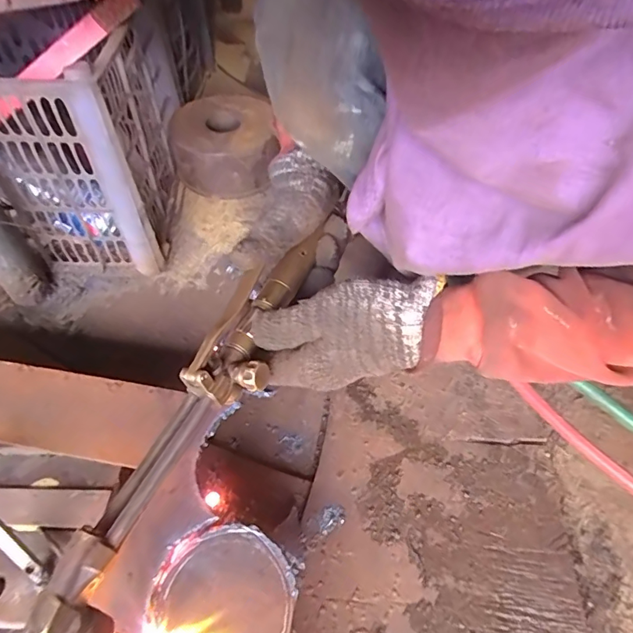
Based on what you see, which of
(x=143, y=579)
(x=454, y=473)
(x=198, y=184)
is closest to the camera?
(x=143, y=579)

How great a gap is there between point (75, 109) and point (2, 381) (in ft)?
0.845

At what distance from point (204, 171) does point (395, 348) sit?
0.454 metres

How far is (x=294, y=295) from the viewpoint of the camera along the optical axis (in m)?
0.399

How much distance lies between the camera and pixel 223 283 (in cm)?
59.0

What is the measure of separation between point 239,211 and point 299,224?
0.328m

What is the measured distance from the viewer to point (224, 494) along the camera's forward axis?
0.421 meters

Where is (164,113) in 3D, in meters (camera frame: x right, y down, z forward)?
(-0.215, -0.289, 0.651)

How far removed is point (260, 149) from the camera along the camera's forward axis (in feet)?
2.106

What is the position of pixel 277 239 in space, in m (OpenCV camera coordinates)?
(-0.031, -0.061, 0.363)

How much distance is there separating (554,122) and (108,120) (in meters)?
0.417

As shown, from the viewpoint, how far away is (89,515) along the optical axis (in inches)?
14.00

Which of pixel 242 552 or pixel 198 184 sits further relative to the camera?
pixel 198 184

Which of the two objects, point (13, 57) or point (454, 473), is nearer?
point (454, 473)

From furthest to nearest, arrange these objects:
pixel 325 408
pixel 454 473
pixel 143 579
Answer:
pixel 325 408, pixel 454 473, pixel 143 579

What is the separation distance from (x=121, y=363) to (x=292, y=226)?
0.277 meters

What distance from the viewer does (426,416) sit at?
465 millimetres

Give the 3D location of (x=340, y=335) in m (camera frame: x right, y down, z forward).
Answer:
(0.016, 0.013, 0.308)

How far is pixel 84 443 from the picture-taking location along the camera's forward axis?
376 mm

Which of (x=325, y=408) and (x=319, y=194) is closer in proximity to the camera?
(x=319, y=194)

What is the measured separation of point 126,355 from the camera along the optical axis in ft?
1.710

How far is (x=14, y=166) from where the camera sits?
47.6 centimetres

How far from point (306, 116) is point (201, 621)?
0.333 m
